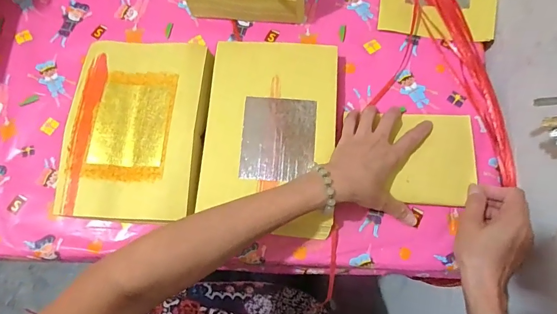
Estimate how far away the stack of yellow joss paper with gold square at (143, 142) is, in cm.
45.4
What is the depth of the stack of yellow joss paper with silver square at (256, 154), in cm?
45.4
